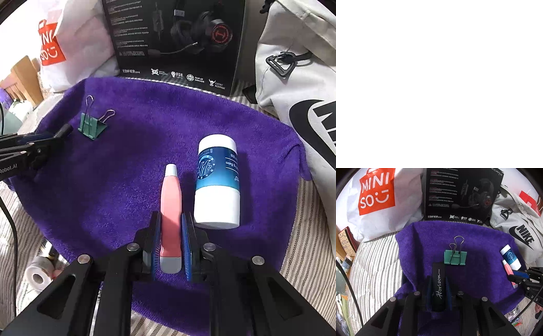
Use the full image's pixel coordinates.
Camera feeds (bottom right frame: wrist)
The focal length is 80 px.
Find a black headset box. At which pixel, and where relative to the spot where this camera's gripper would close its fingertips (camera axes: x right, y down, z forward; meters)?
(460, 195), offset (0.057, -0.196, 0.022)

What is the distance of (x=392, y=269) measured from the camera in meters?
0.14

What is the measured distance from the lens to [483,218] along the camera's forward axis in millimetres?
218

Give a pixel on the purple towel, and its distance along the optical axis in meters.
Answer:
(478, 240), 0.188 meters

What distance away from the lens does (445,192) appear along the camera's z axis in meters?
0.14

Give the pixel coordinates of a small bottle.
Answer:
(515,318)

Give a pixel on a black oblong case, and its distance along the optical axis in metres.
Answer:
[439,283], 0.112 metres

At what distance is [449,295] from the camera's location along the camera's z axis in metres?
0.08

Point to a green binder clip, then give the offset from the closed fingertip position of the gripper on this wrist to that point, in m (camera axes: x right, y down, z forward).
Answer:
[455,257], offset (0.032, -0.035, 0.011)

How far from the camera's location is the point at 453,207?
0.18 metres

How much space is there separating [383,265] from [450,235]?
0.533 ft

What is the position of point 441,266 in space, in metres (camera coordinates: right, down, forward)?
(0.005, 0.014, 0.128)

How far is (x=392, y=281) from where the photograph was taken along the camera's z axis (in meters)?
0.13

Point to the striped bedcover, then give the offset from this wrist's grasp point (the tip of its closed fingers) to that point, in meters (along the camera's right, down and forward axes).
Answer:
[375, 264], offset (-0.143, -0.018, 0.006)

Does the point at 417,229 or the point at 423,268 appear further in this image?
the point at 417,229

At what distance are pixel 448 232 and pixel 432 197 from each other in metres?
0.10

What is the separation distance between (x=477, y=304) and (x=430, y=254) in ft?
0.38

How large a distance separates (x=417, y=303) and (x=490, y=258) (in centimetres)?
18.6

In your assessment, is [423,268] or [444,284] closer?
[444,284]

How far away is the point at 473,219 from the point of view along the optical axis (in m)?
0.22

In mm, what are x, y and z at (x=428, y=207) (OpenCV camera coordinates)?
(-28, -135, 181)

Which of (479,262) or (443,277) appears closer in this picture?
(443,277)

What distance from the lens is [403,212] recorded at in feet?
0.47
